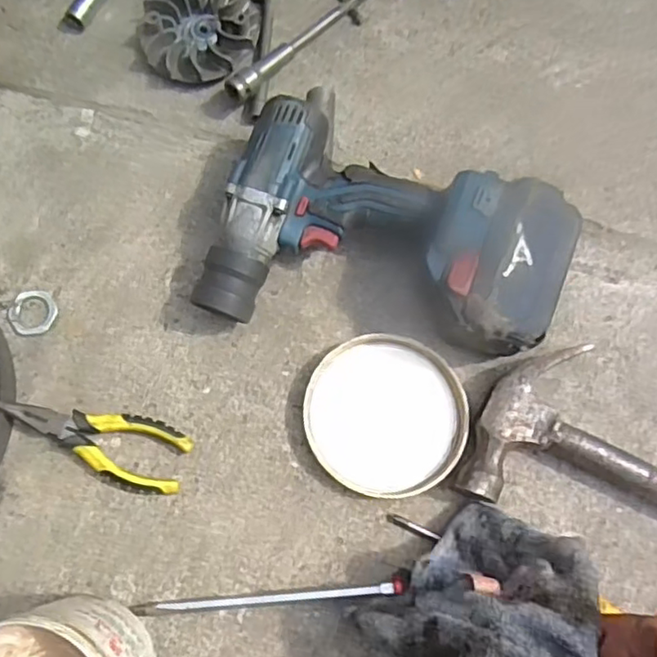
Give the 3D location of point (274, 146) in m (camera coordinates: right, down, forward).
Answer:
(-0.042, -0.139, 0.474)

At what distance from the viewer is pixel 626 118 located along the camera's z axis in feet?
1.889

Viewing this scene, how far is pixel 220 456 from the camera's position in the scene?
0.484 metres

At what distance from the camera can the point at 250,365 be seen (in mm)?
504

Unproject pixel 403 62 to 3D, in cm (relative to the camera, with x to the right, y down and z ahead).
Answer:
(6.7, -24.3, 57.6)

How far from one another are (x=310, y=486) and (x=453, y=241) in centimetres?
21.3

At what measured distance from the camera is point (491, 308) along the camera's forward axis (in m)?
0.446

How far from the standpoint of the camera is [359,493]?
478 mm

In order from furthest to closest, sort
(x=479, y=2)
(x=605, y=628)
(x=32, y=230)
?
(x=479, y=2) > (x=32, y=230) > (x=605, y=628)

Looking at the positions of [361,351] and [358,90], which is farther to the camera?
[358,90]

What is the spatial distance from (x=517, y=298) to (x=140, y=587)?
0.345m

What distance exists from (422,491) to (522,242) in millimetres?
198

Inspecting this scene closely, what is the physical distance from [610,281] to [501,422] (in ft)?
0.532

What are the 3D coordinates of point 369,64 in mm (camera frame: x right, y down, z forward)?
(37, -242, 576)

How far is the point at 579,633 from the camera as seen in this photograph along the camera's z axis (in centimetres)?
33.4

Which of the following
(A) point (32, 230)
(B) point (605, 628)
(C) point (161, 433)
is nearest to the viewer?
(B) point (605, 628)

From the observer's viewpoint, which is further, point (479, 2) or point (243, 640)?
point (479, 2)

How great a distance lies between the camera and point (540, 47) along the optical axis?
1.921 ft

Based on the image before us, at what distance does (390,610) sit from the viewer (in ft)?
1.357

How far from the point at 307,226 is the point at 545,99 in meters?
0.259

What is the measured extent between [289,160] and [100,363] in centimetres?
22.3

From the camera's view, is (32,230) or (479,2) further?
(479,2)

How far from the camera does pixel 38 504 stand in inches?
18.24
